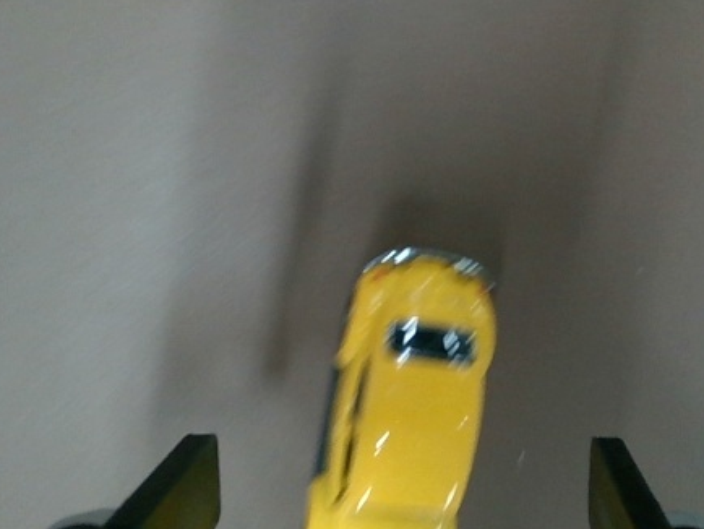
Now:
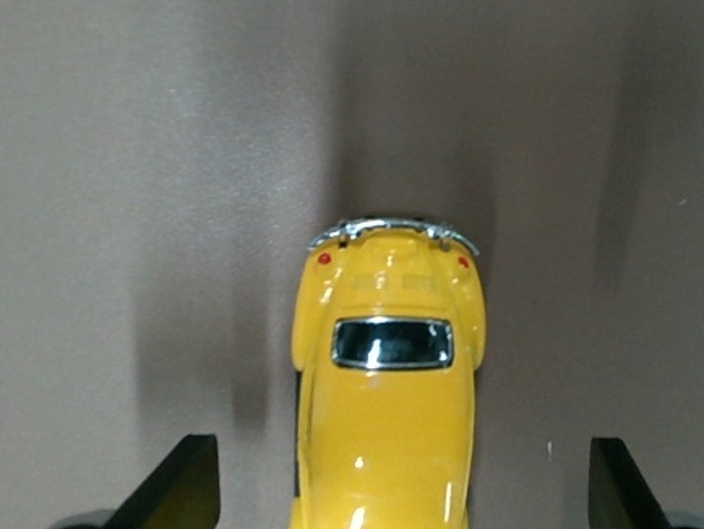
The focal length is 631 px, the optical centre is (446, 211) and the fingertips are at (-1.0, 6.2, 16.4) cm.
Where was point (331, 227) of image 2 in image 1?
[381, 255]
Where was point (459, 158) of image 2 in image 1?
[483, 213]
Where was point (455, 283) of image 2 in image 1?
[477, 304]
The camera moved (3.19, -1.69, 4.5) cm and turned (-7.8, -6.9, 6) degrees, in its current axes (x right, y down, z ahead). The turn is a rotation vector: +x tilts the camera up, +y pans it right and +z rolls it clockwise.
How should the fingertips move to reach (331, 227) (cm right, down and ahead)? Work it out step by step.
Match in image 1: (381, 255)
Lens distortion: small
With the camera's turn undone = (381, 255) rotated by (7.8, 6.9, -6) degrees = (458, 172)
Parallax in x = 458 - 331 = 127 px
Pixels from centre = 458 - 446 = 12 px
Depth = (focal length * move right - pixels from centre * move ahead) / parallax = (631 * 3.19 - 12 * 4.5) / 127 = (2012.89 - 54) / 127 = 1958.89 / 127 = 15.4 cm
Right of the camera = (x - centre x) * depth / focal length = (331 - 446) * 15.4 / 631 = -2.8 cm
Down from the camera = (y - centre y) * depth / focal length = (227 - 211) * 15.4 / 631 = 0.4 cm
From the fingertips = (right, down, depth) - fingertips = (-2.8, 0.4, 15.4) - (-1.0, 6.2, 16.4) = (-1.8, -5.8, -1.0) cm
Between the fingers? no
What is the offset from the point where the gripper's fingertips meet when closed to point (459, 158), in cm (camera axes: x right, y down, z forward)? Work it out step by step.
Match in image 1: (483, 213)
Lens distortion: small
With the camera's turn undone = (483, 213) rotated by (7.8, 6.9, -6) degrees = (556, 118)
Parallax in x = 556 - 459 = 97 px
Pixels from centre = 556 - 446 = 110 px
Depth = (focal length * move right - pixels from centre * move ahead) / parallax = (631 * 3.19 - 110 * 4.5) / 97 = (2012.89 - 495) / 97 = 1517.89 / 97 = 15.6 cm
Right of the camera = (x - centre x) * depth / focal length = (459 - 446) * 15.6 / 631 = 0.3 cm
Down from the camera = (y - centre y) * depth / focal length = (158 - 211) * 15.6 / 631 = -1.3 cm
From the fingertips = (right, down, depth) - fingertips = (0.3, -1.3, 15.6) - (-1.0, 6.2, 16.4) = (1.3, -7.5, -0.8) cm
Between the fingers? no
